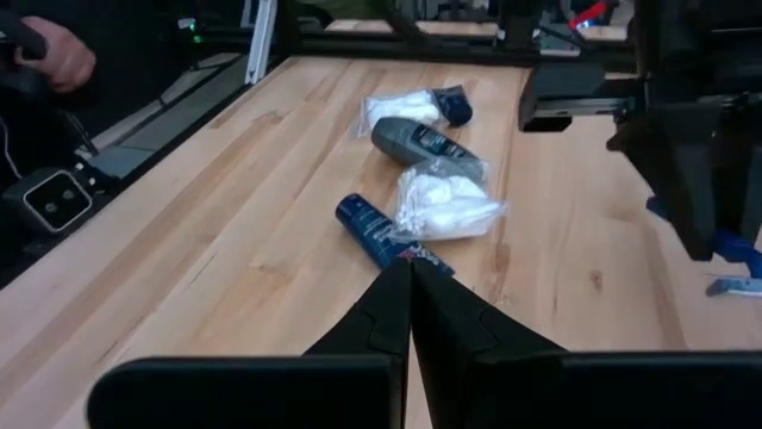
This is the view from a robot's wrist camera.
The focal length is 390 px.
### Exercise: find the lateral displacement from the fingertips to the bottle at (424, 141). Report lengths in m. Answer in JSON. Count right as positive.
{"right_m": 0.031}

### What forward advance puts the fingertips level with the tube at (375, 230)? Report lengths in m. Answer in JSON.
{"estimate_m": 0.180}

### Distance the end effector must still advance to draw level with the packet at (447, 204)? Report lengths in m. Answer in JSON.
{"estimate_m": 0.192}

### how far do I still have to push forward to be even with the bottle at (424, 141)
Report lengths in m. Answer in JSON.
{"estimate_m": 0.267}

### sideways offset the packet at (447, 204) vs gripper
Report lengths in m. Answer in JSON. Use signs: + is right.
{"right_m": 0.042}

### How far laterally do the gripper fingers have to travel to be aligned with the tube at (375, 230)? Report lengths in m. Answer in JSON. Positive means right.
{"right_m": -0.013}

